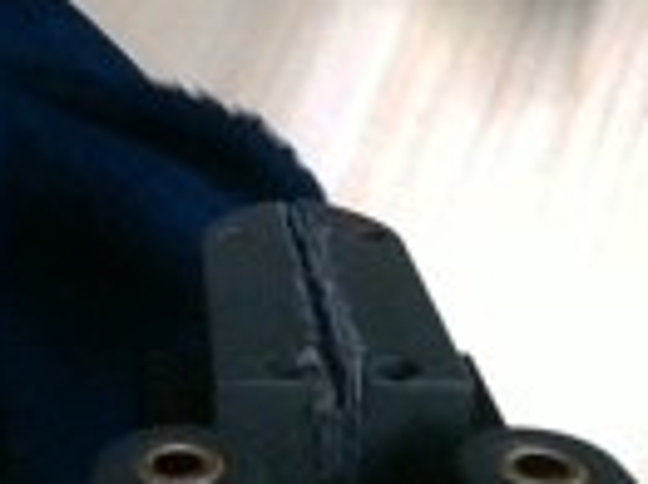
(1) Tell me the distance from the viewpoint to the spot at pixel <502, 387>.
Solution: Approximately 200 millimeters
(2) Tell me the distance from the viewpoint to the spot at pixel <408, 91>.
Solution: Approximately 217 millimeters
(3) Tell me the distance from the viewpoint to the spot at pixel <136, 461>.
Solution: Approximately 68 millimeters
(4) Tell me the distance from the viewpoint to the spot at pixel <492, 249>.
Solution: Approximately 210 millimeters
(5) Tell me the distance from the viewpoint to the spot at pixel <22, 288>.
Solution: Approximately 174 millimeters
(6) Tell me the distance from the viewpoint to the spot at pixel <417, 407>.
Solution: Approximately 78 millimeters
